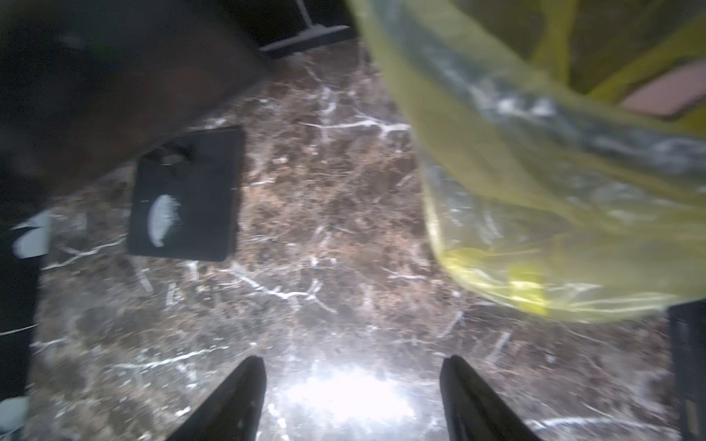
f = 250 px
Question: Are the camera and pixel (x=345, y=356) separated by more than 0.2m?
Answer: Yes.

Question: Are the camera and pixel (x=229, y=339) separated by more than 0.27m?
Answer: Yes.

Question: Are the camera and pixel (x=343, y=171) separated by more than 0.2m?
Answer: Yes.

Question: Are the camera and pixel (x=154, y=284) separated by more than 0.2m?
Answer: Yes.

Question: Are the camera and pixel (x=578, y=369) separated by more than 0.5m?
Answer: No.

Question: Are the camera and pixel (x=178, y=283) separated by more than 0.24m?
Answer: Yes.

